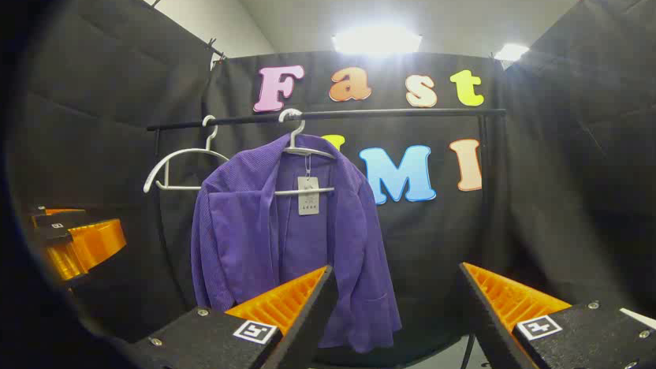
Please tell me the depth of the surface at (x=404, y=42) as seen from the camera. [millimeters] Somewhere near 2631 millimeters.
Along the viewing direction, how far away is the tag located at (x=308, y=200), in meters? Estimated at 0.556 meters.
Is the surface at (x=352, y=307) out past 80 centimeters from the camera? no
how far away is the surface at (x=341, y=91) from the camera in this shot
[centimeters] It's about 127.5 centimeters away.
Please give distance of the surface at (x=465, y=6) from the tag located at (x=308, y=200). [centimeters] It comes to 276.6 centimeters.
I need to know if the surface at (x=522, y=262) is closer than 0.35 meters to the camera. no
